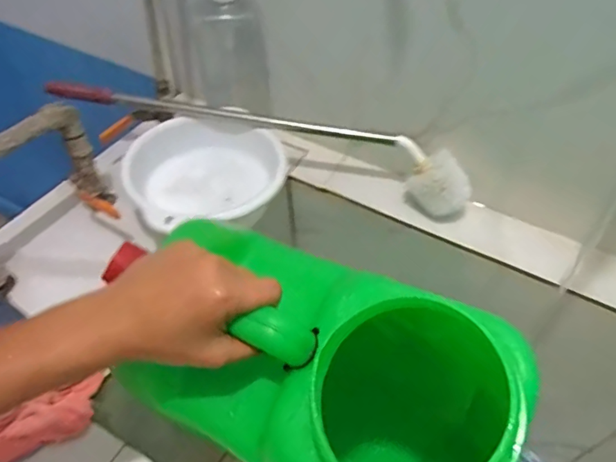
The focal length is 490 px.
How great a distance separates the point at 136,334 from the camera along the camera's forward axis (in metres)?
0.30

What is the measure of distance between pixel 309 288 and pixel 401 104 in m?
0.36

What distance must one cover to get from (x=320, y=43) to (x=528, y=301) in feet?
1.45

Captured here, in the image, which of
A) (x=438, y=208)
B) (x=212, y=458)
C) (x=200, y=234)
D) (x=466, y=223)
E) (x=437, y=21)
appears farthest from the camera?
(x=212, y=458)

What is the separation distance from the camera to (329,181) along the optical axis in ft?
2.39

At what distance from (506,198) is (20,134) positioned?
1.961ft

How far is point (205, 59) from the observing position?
734 mm

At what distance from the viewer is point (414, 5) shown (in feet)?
1.92

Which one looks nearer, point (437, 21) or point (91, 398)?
point (91, 398)

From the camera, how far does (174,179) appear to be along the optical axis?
69.0 centimetres

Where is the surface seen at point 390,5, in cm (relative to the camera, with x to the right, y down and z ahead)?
(10.1, -27.4, 60.1)

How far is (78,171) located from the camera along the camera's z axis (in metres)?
0.62

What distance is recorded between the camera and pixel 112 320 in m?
0.31

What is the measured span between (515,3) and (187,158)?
461 millimetres

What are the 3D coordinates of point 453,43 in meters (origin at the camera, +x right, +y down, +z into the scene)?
(0.174, -0.225, 0.591)

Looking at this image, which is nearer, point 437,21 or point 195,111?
point 437,21

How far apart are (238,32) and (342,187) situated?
25.4 cm

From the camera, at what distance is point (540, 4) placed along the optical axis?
591mm

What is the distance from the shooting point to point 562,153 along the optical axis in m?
0.62

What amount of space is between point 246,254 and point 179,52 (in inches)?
21.26

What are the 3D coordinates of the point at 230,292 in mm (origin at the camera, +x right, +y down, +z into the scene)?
(-48, 38, 306)

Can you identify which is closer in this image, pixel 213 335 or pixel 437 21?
pixel 213 335

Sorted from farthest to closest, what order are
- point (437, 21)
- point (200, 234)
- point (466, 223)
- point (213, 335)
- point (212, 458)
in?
point (212, 458) > point (466, 223) > point (437, 21) > point (200, 234) > point (213, 335)
